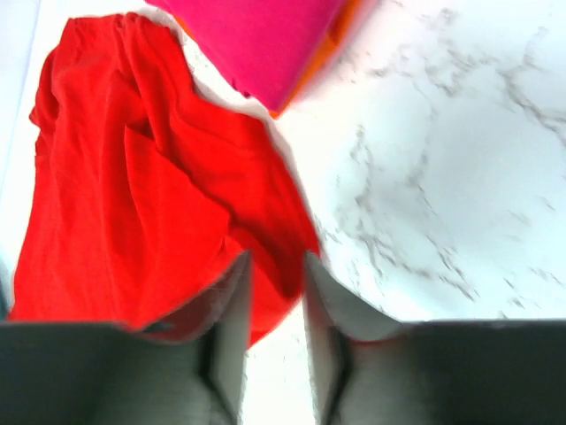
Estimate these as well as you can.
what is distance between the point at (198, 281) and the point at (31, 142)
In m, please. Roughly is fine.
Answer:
Straight line: 0.43 metres.
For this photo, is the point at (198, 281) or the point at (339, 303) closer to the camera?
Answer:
The point at (339, 303) sits closer.
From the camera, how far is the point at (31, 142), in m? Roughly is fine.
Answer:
Close to 0.50 metres.
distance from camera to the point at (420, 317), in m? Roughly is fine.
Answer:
0.16 metres.
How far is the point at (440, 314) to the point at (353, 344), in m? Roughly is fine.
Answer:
Estimated: 0.13 metres.
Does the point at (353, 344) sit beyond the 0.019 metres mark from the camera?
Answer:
Yes.
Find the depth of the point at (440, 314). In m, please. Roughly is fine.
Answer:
That's 0.15 metres.
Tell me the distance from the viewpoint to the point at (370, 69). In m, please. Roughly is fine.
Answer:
Looks like 0.17 metres.
